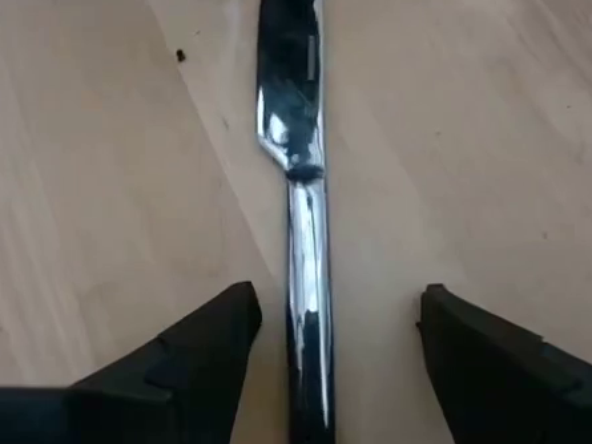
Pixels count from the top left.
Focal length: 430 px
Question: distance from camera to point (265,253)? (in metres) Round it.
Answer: 0.11 metres.

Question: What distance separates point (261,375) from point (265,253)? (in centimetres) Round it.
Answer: 3 centimetres.

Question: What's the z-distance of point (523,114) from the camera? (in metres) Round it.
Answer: 0.12 metres.

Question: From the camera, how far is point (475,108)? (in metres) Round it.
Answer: 0.12 metres.

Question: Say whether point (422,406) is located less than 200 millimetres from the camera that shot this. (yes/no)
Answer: Yes.

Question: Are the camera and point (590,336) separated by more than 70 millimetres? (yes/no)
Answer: Yes.

